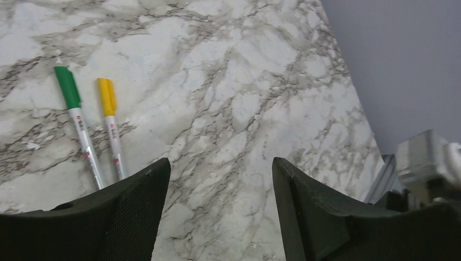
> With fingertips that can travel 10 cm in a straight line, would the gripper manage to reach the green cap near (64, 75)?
No.
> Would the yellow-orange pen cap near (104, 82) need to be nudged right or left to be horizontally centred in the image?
Right.
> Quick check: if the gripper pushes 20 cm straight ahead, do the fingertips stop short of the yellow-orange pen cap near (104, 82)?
No.
